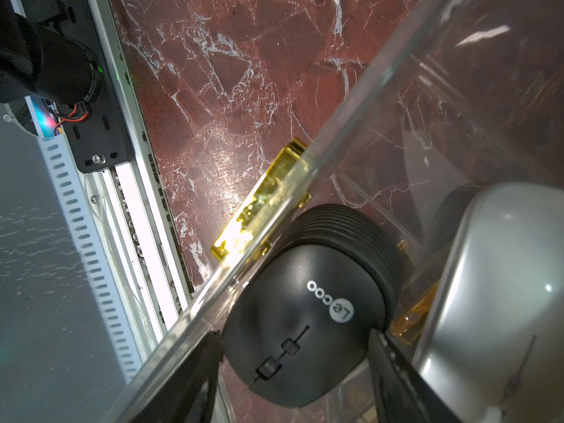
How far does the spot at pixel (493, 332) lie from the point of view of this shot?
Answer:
0.085 m
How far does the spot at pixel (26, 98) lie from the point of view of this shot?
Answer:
0.305 m
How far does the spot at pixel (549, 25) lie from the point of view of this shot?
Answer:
0.214 m
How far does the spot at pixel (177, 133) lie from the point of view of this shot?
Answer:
0.286 m
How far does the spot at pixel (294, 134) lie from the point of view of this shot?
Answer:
0.266 m
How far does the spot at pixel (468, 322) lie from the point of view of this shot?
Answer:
0.088 m
